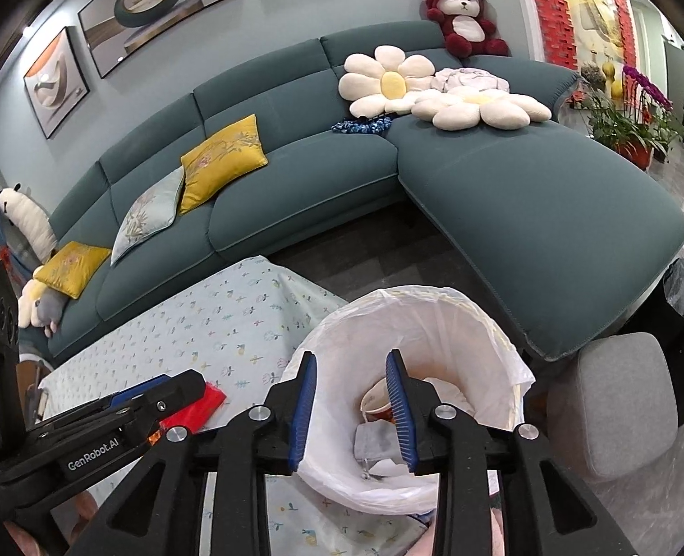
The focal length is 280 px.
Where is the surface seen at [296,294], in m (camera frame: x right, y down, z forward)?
(-0.082, 0.030, 0.500)

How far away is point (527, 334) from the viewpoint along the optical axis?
39.4 centimetres

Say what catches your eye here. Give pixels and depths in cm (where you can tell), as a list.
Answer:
- red flat package (196, 407)
- grey stool (620, 394)
- white bag (462, 322): 31.0 cm
- grey pouch (372, 439): 36.3 cm
- paper cup (375, 401): 42.0 cm

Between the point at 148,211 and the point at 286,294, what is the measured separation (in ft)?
3.000

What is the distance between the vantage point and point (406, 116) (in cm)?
98.2

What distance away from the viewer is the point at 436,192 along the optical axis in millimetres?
648

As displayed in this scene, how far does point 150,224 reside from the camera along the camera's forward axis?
93.2cm

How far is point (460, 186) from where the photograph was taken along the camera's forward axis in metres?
0.580

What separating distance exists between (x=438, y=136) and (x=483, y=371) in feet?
2.353

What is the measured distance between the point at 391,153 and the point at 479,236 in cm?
48.9

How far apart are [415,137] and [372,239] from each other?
1.525ft

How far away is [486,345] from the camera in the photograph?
10.85 inches

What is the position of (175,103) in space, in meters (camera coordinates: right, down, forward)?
(-0.878, -0.923, 1.063)

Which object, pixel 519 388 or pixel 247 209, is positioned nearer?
pixel 519 388

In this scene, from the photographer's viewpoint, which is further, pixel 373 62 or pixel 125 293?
pixel 373 62

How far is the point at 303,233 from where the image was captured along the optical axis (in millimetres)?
957

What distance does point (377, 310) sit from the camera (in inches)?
13.45

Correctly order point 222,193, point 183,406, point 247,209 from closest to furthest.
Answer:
1. point 183,406
2. point 247,209
3. point 222,193
